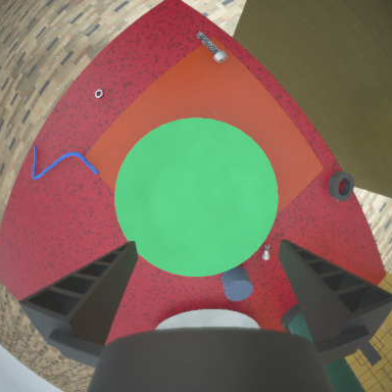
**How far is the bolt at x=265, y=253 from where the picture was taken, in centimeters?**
Roughly 30.7 cm

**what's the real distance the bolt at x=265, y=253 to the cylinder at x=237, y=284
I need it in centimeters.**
Roughly 7.1 cm

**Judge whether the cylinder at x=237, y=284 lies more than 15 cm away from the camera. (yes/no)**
Yes

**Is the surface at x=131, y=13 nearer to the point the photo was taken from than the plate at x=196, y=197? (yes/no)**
No

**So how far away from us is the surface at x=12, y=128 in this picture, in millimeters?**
Roughly 831 mm

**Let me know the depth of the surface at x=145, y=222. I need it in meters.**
Roughly 0.290 m

